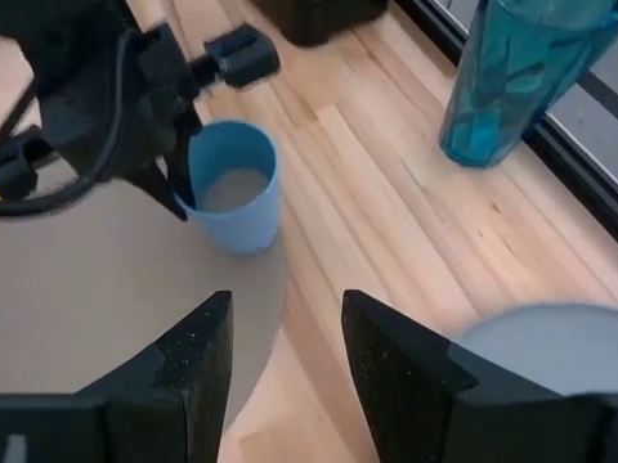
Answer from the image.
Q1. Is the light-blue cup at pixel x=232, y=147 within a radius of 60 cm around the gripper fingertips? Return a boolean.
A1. True

